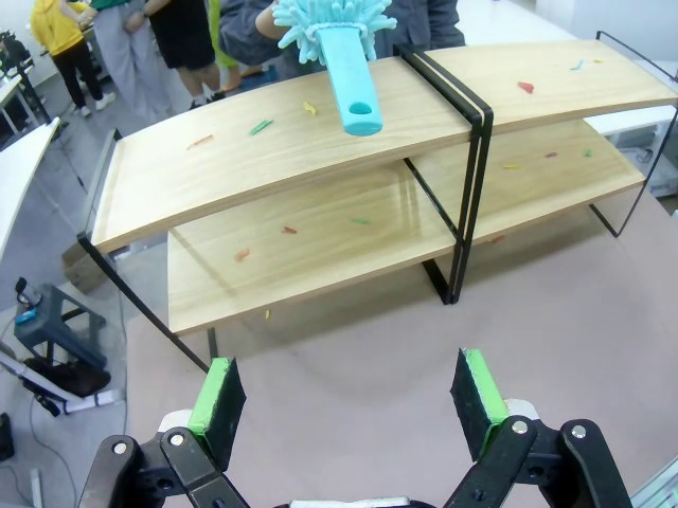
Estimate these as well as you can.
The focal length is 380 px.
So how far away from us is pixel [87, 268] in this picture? 175.4 cm
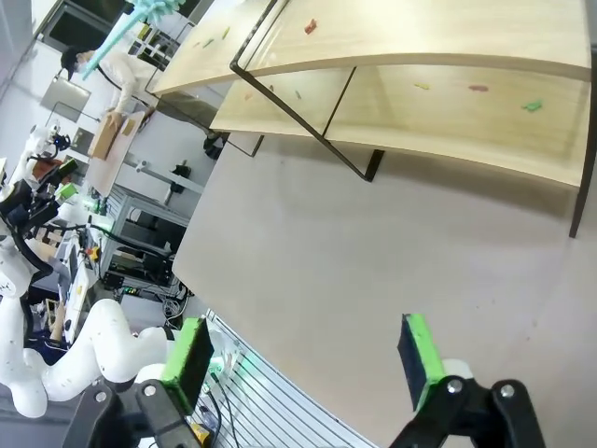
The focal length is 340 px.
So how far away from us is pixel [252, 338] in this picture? 72.9 cm
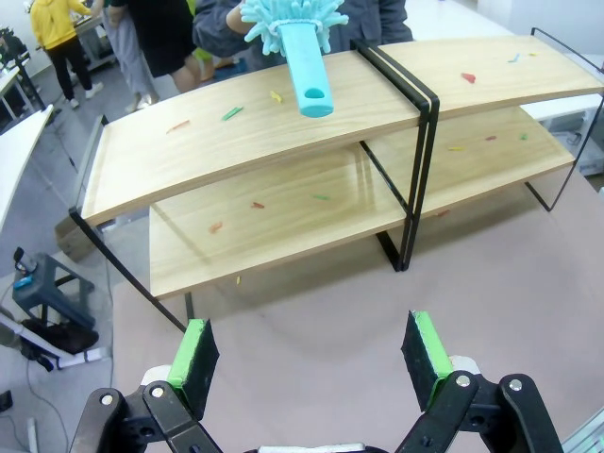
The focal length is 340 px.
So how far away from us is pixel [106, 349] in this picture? 147.9 cm
